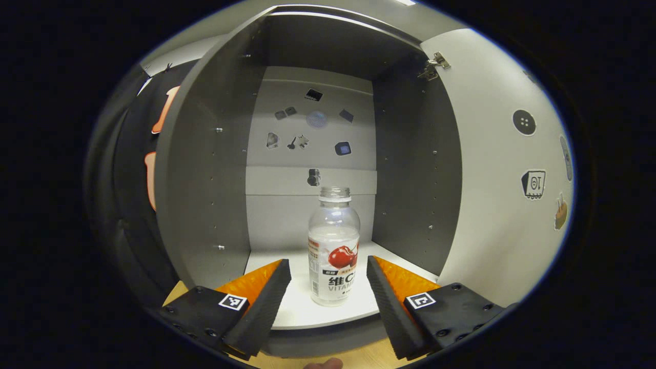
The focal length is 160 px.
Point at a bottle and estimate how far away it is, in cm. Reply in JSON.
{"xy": [333, 246], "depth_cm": 16.9}
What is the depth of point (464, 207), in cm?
18.6
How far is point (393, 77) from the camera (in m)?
0.343
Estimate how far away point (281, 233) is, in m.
0.378
